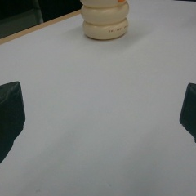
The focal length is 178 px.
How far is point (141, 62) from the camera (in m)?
0.31
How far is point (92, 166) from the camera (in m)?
0.17
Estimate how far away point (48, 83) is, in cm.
28.1
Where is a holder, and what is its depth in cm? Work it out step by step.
Position in the image: (104, 19)
Endpoints: (83, 19), (127, 19)
Span in pixels = 127 − 83 = 44 px
Real span ≈ 9.3 cm
Distance = focal length × real span / span in pixels = 178 × 9.3 / 44 = 37.6 cm
